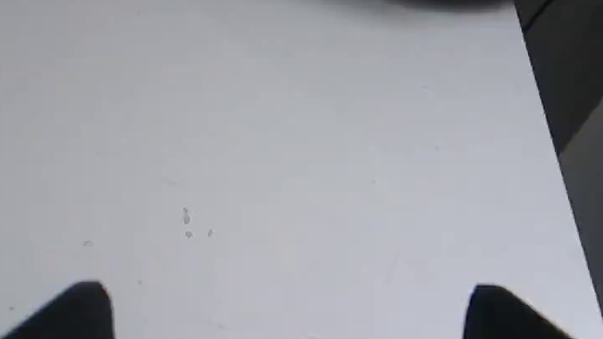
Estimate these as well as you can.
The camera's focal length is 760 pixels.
Prompt: is pixel column 211, row 99 further away than 30 cm from cam
Response: Yes.

Prompt: How long would a straight line from pixel column 577, row 3 to pixel column 572, row 62 be in centimeters? Digits only.
Response: 9.3

Prompt: Distance, pixel column 376, row 176 to pixel column 134, row 281 in centimeters? Digits only.
Response: 17.3

Prompt: what is distance of pixel column 376, row 176 to the camera
I need it in centimeters. Digits only.
Response: 48.2

Prompt: What depth does the camera see pixel column 577, row 3 at in centimeters? Digits only.
Response: 116.2

Prompt: Work out how far pixel column 560, row 52 is from the camera's viewpoint. I need it in centimeters. Digits only.
Response: 118.7

Prompt: For my depth test, please say which of pixel column 572, row 62 and pixel column 34, row 229 is the farther object.
Response: pixel column 572, row 62

Prompt: What's the distance between pixel column 211, row 99 and pixel column 34, row 229 in centimeters? Digits only.
Response: 15.0

